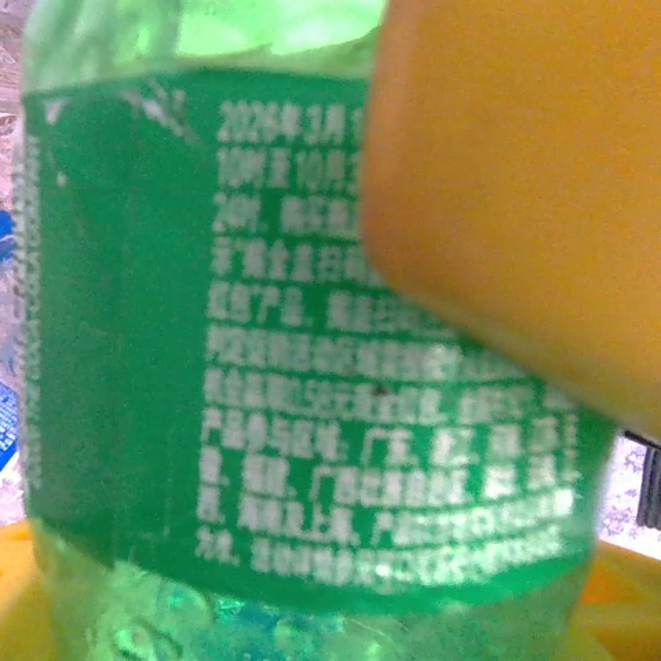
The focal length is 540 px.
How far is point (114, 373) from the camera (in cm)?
5.8
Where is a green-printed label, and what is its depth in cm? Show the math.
Location: (255, 427)
Edges: (316, 77), (316, 607)
Span in pixels = 607 - 77 = 530 px
Actual span: about 5.2 cm
Depth = focal length * actual span / span in pixels = 540 * 5.2 / 530 = 5.3 cm
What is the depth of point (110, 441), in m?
0.059
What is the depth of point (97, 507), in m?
0.061
